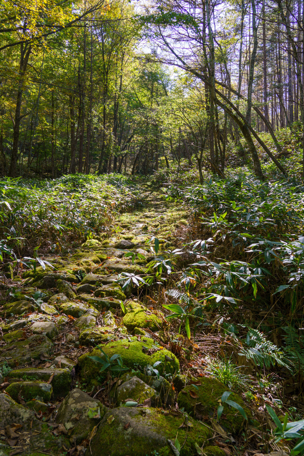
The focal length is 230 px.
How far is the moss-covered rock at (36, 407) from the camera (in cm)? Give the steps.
Edges: (25, 402), (48, 412)
Real size: about 16.2 cm
Size in pixels = sqrt((48 - 25)^2 + (412 - 402)^2) = 25 px
Depth = focal length * real size / size in pixels = 230 * 16.2 / 25 = 149.0 cm
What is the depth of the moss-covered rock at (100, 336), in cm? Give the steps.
Edges: (79, 334), (117, 337)
Real size: about 36.2 cm
Size in pixels = sqrt((117 - 79)^2 + (337 - 334)^2) = 38 px
Depth = focal length * real size / size in pixels = 230 * 36.2 / 38 = 219.1 cm
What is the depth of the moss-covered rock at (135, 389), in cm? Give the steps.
Edges: (115, 395), (159, 395)
Real size: about 31.1 cm
Size in pixels = 159 - 115 = 44 px
Depth = focal length * real size / size in pixels = 230 * 31.1 / 44 = 162.6 cm
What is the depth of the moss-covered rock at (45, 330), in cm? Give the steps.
Edges: (32, 325), (58, 333)
Real size: about 27.5 cm
Size in pixels = sqrt((58 - 32)^2 + (333 - 325)^2) = 27 px
Depth = focal length * real size / size in pixels = 230 * 27.5 / 27 = 234.3 cm
